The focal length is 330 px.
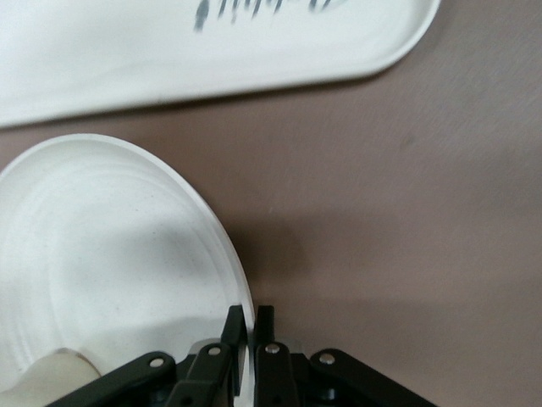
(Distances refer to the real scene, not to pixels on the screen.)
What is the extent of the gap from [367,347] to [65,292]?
17.6 cm

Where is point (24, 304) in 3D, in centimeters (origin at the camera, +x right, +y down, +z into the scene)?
(-15.3, 6.2, 20.0)

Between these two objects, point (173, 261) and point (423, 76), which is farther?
point (173, 261)

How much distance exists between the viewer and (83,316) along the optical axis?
0.194m

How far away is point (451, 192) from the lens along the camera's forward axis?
14.8cm

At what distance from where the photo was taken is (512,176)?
0.141m

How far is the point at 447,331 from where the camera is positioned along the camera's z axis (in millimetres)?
153

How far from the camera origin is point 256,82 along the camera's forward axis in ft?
0.534

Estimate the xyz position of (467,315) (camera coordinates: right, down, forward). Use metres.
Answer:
(0.090, 0.051, 0.151)

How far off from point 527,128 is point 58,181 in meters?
0.228

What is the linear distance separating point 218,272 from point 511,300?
0.446 ft

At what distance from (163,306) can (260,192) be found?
8.2 centimetres

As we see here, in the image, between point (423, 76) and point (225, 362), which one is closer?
point (225, 362)

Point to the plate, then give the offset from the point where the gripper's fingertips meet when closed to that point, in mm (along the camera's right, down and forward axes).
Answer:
(110, 254), offset (-81, -32, 20)

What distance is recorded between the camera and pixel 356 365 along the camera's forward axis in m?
0.106

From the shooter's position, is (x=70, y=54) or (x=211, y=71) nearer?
(x=211, y=71)

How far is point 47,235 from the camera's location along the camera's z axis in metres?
0.191

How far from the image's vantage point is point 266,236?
0.173m
